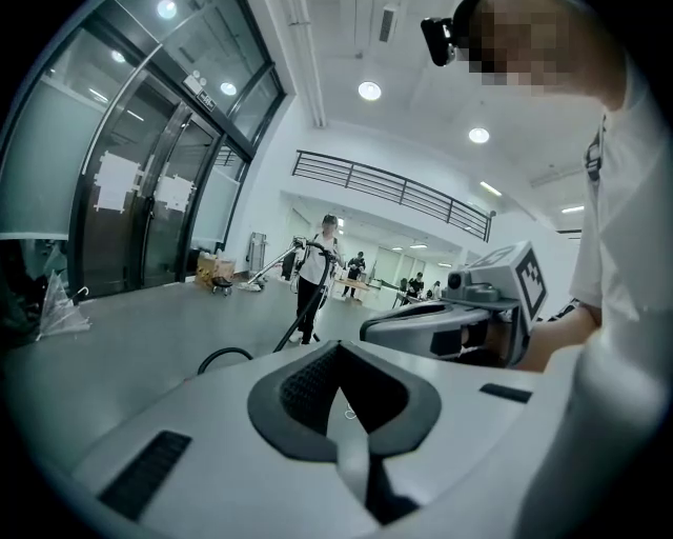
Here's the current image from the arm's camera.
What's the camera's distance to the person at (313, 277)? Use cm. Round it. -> 192 cm.
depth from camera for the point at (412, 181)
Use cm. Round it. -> 400 cm.
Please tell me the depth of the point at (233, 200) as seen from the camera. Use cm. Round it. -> 282 cm.
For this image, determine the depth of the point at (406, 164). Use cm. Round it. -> 406 cm.
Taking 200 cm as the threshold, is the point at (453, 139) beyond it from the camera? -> Yes.
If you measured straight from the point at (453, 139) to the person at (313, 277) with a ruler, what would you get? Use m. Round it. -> 5.52 m.
